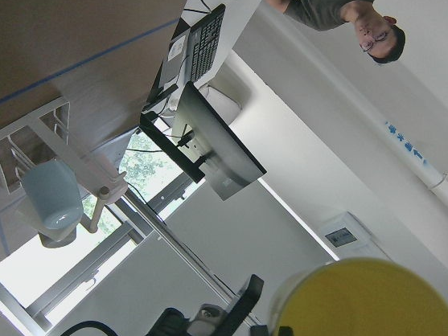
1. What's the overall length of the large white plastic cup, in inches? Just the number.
4.0
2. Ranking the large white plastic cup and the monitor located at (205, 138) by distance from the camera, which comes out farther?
monitor
